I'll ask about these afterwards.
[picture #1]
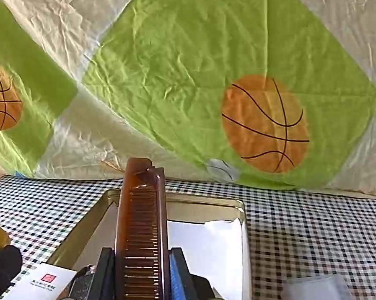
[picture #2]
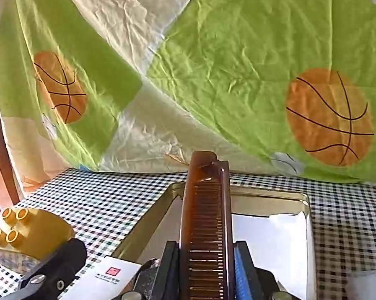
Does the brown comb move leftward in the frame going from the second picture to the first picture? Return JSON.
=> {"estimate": "yes"}
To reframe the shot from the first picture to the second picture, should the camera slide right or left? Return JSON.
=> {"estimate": "left"}
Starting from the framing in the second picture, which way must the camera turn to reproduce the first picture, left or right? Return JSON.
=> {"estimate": "right"}
